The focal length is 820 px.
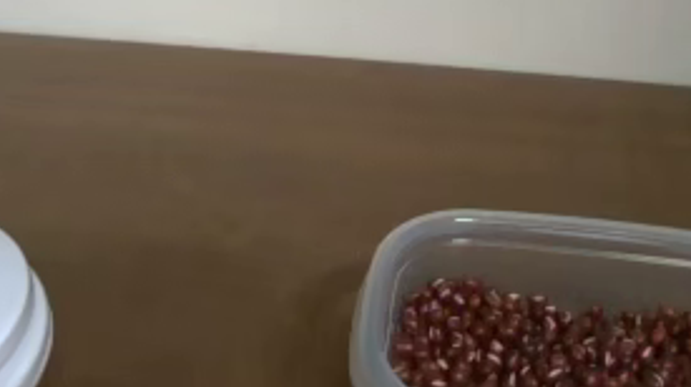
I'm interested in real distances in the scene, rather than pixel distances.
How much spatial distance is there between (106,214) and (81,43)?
24.7 cm

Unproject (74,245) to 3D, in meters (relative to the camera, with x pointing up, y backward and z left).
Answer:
(-0.026, -0.418, 0.138)

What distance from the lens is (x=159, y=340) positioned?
363mm

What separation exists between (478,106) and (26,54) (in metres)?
0.345

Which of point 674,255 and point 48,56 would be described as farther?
point 48,56

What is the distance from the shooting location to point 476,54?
61.2 centimetres

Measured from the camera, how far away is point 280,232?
43.3 cm

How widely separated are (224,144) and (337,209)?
10.0 cm

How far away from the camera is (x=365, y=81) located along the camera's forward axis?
59.2cm

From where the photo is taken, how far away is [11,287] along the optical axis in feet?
1.083

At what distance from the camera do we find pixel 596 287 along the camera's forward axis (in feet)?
1.040

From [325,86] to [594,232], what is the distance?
0.309 m

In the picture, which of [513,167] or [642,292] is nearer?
[642,292]

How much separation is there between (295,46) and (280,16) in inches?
1.05

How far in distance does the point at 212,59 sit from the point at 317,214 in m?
0.224

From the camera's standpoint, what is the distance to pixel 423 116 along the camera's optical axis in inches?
21.57

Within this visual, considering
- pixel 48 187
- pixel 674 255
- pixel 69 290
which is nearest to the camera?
pixel 674 255

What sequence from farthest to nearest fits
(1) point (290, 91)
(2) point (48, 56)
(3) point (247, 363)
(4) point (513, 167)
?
(2) point (48, 56)
(1) point (290, 91)
(4) point (513, 167)
(3) point (247, 363)

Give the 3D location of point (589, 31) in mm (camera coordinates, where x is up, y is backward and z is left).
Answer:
(119, -591, -178)

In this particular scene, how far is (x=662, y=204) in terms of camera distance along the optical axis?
1.525ft

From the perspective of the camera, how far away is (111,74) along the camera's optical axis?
1.946 feet

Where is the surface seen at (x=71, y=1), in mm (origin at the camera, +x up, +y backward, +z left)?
(152, -635, 217)

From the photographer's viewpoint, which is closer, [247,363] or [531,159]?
[247,363]
